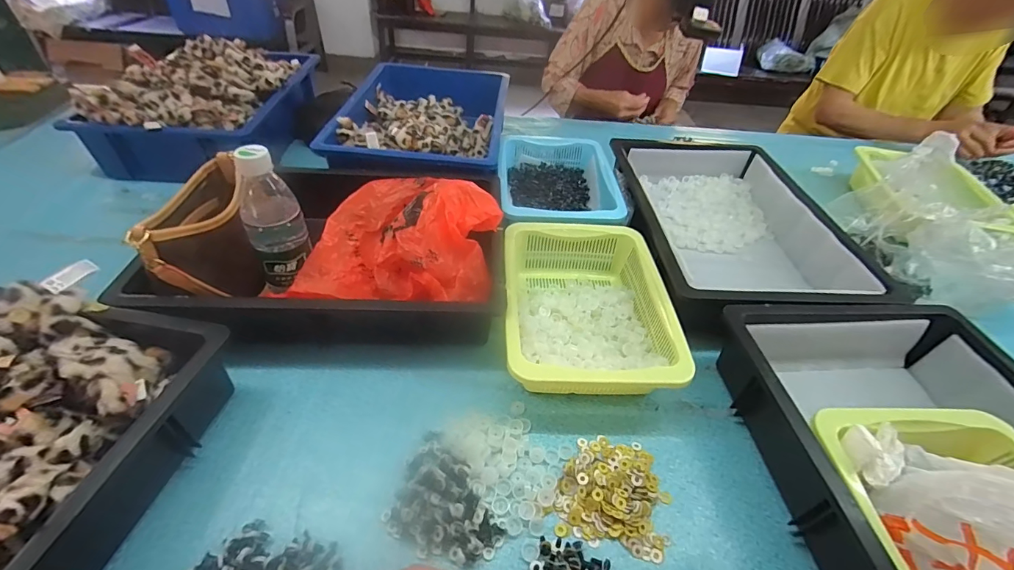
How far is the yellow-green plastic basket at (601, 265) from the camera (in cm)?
57.5
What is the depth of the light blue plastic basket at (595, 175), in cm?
80.5
